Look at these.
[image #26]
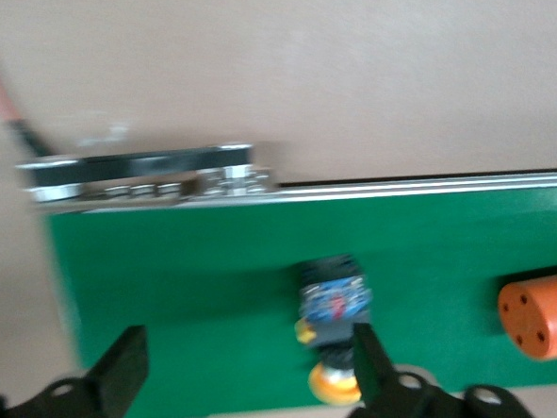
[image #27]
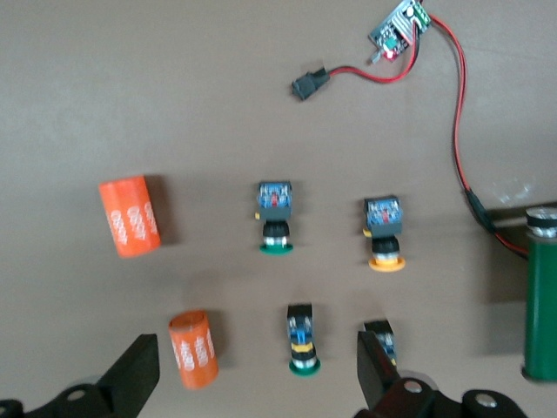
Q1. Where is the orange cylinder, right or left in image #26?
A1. right

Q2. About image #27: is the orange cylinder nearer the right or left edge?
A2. left

